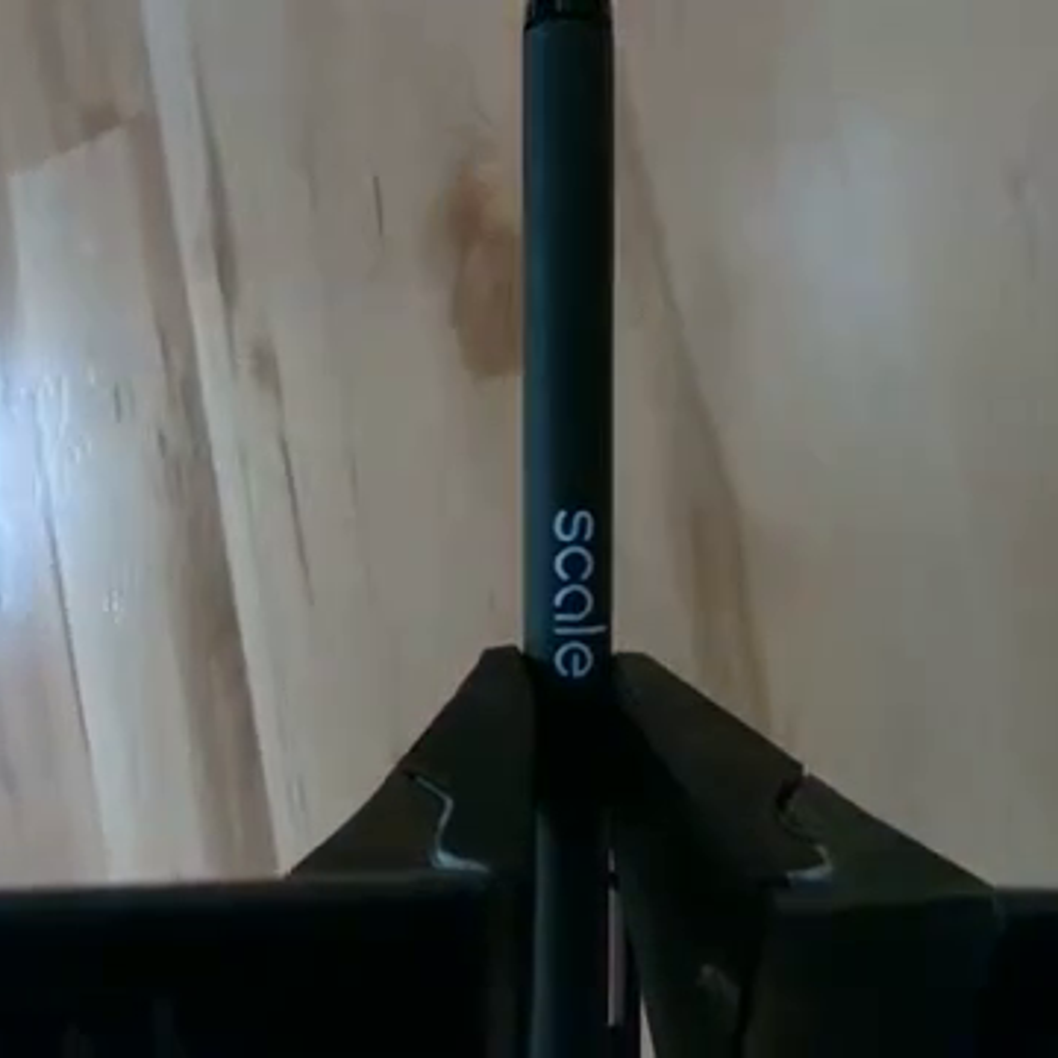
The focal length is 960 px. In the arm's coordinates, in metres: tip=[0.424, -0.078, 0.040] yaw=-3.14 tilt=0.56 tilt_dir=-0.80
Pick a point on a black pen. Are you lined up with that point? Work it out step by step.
Black pen: at (562, 327)
Where the gripper would land: (700, 662)
Error right in the image ≈ 0.003 m
Error up in the image ≈ 0.039 m
Image right, in the arm's axes = (cos(yaw), sin(yaw)) = (cos(-3.14), sin(-3.14)) = (-1.000, -0.002)
Image up, in the arm's axes = (-sin(yaw), cos(yaw)) = (0.002, -1.000)
Move = error right * image right + error up * image up = 0.003 * (-1.000, -0.002) + 0.039 * (0.002, -1.000) = (-0.003, -0.039) m
Target = tip + move = (0.424, -0.078) + (-0.003, -0.039) = (0.421, -0.117) m
Length of the move = sqrt((-0.003)^2 + (-0.039)^2) = 0.039 m
Lined up (within 0.02 m)? 0.039 >= 0.02, so no
